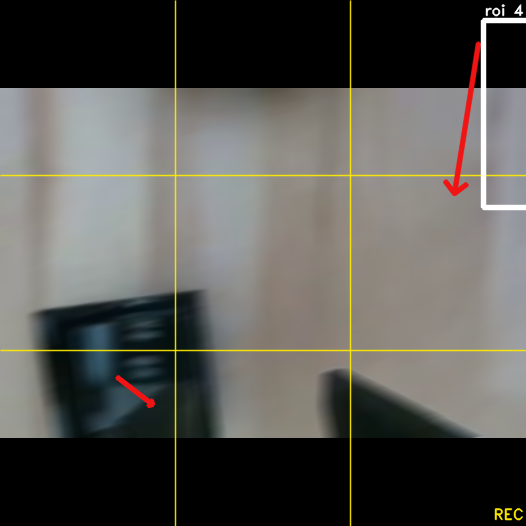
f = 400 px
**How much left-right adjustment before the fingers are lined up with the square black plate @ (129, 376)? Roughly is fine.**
0.05 meters left, more or less.

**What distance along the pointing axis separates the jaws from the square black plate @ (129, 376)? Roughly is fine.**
Roughly 0.05 meters.

